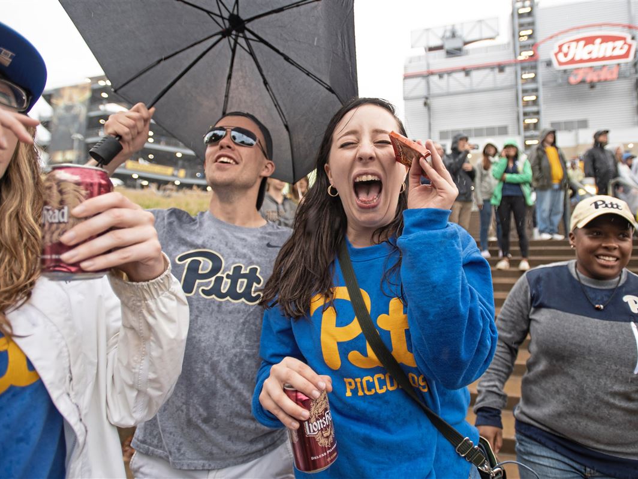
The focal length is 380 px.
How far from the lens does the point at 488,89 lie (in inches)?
1037

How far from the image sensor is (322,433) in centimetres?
125

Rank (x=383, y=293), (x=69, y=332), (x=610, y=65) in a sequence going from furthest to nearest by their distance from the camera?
(x=610, y=65) > (x=383, y=293) > (x=69, y=332)

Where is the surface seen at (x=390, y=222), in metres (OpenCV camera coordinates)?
(0.33, -0.08, 1.74)

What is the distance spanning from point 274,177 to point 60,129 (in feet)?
5.62

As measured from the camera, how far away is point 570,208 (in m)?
9.00

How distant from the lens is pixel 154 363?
1.16 m

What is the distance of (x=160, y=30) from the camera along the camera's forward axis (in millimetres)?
2294

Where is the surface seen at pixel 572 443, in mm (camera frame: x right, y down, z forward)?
(1427, 1150, 2099)

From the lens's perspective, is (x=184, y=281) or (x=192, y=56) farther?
(x=192, y=56)

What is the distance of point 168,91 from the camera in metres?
2.44

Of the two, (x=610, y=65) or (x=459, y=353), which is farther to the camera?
(x=610, y=65)

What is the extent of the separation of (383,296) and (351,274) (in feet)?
0.55

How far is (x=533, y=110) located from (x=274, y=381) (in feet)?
97.7

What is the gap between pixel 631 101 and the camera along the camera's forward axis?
2391cm

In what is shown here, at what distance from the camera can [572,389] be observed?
212cm

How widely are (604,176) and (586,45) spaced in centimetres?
2215

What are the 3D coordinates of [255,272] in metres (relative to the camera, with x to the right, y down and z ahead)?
(-0.34, 0.17, 2.01)

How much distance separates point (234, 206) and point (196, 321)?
0.70 meters

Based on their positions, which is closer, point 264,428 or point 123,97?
point 264,428

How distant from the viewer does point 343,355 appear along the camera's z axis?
57.8 inches

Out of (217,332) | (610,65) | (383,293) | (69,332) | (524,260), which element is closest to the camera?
(69,332)

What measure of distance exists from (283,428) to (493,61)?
103 ft
